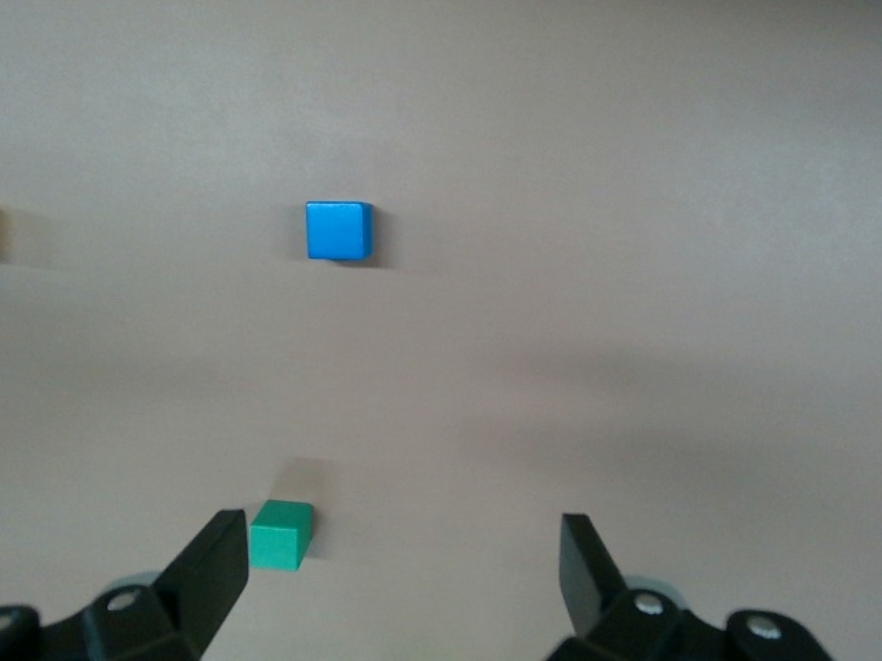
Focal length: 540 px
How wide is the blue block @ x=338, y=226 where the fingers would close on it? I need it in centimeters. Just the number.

5.6

